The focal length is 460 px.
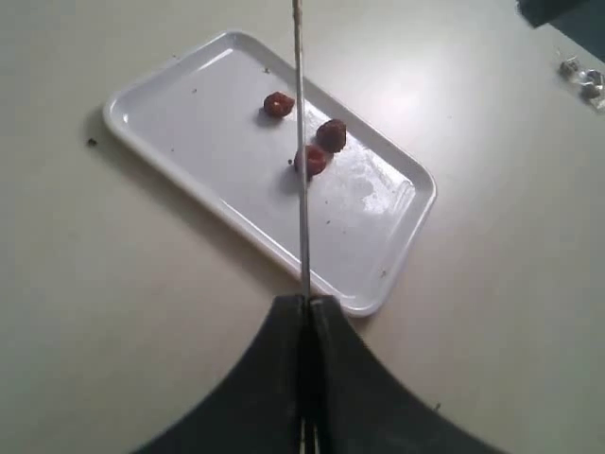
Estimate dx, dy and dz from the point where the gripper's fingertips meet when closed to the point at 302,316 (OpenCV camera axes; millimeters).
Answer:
(-1, -8, -17)

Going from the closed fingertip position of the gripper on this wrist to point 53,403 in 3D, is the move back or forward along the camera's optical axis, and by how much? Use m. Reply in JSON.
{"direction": "forward", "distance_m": 0.123}

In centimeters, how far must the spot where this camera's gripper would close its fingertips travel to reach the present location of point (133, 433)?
18.1

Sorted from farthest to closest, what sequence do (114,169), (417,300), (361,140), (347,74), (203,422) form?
(347,74)
(361,140)
(417,300)
(114,169)
(203,422)

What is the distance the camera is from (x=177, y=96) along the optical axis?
38.9 cm

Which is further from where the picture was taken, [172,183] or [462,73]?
[462,73]

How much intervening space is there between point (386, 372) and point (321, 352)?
0.013m

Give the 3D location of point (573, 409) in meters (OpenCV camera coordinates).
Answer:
(0.219, 0.164, 0.378)

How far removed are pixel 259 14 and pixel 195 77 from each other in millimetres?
139

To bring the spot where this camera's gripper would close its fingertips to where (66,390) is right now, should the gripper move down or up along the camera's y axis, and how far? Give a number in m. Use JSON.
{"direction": "down", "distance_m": 0.065}

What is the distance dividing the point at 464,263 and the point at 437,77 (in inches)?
10.46

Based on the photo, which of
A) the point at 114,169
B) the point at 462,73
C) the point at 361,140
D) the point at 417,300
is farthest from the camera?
the point at 462,73

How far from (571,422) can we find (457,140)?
0.289 metres

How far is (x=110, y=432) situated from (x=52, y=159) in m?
0.179

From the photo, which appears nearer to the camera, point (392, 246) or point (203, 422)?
point (203, 422)

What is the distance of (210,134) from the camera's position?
1.252 feet

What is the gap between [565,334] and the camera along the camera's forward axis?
1.381 feet

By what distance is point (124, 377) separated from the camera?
0.860 ft

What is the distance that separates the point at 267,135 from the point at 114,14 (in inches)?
6.83

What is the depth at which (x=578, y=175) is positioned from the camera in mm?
581

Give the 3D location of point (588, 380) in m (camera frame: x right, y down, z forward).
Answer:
(0.246, 0.150, 0.401)

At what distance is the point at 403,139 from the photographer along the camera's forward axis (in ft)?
1.584

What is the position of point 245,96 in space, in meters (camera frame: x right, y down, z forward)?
(-0.051, -0.098, 0.422)

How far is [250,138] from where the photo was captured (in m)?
0.396

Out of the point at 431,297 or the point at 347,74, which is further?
the point at 347,74

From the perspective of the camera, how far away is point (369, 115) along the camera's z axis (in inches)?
18.98

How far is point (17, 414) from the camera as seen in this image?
0.767 ft
